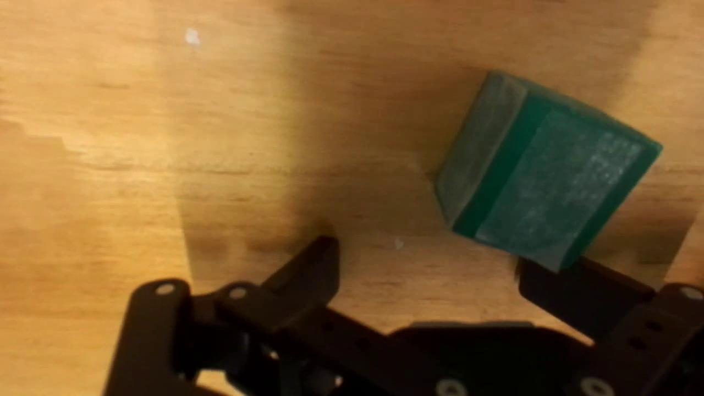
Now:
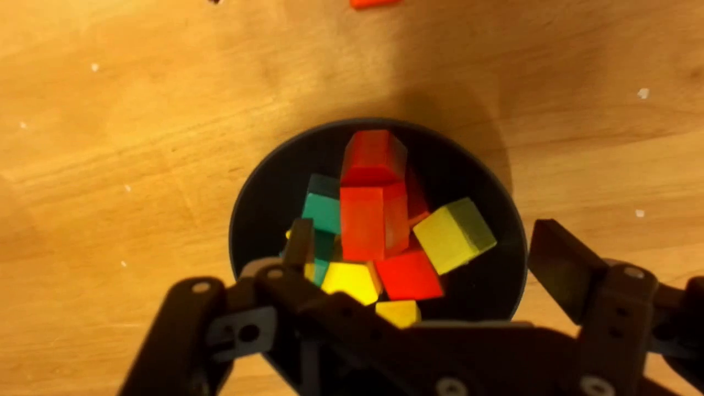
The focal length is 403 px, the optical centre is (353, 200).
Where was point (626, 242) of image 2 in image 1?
out of view
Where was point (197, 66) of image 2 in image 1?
out of view
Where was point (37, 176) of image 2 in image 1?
[164, 167]
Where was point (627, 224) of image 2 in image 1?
out of view
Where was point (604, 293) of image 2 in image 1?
on the gripper
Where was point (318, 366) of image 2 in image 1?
on the gripper
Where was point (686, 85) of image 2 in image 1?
out of view
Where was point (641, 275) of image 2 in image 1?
on the gripper
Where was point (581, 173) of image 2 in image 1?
out of view
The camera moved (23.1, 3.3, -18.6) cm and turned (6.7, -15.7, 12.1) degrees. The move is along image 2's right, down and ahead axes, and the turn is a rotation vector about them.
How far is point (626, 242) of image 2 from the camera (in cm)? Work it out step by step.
In image 1: out of view, so can't triangulate
Estimated depth ≈ 26.9 cm
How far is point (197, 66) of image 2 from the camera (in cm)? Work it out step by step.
In image 1: out of view, so can't triangulate
Estimated depth ≈ 26.7 cm
